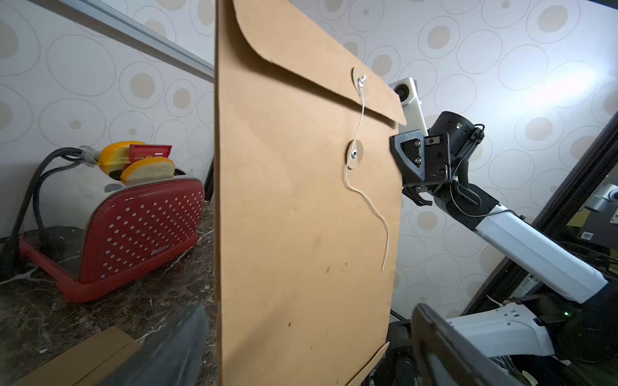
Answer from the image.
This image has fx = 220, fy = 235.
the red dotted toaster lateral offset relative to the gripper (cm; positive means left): +31
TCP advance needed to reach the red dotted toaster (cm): 23
